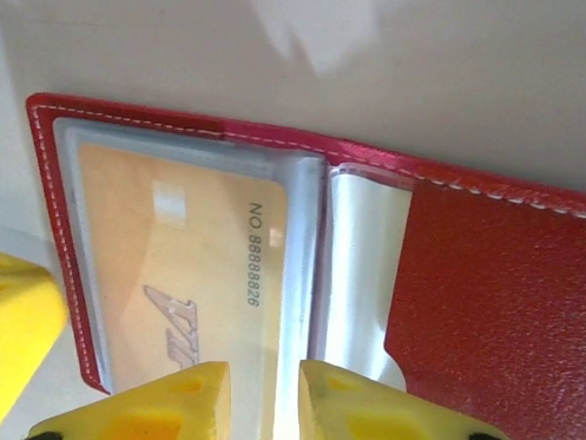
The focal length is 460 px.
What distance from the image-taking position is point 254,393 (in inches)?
4.59

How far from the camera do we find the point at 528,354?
0.279 feet

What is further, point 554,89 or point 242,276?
point 242,276

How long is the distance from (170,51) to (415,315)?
0.076 metres

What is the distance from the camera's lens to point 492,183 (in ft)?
0.256

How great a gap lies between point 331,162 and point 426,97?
0.80 inches

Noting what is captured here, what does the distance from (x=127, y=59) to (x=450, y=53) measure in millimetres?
71

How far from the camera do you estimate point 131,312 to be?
123mm

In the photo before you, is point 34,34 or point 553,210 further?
point 34,34

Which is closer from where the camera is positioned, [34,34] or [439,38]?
[439,38]

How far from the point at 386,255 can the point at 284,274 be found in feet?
0.071

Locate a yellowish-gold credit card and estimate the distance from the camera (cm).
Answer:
(184, 277), 10.9 cm

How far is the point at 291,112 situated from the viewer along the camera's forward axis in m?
0.094

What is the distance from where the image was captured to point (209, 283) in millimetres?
107

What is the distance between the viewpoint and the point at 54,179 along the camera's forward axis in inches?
4.79

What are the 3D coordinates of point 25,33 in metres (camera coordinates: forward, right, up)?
(0.115, -0.070, 0.049)

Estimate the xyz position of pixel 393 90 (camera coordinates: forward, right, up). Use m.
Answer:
(0.084, 0.018, 0.023)

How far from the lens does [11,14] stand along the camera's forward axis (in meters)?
0.114
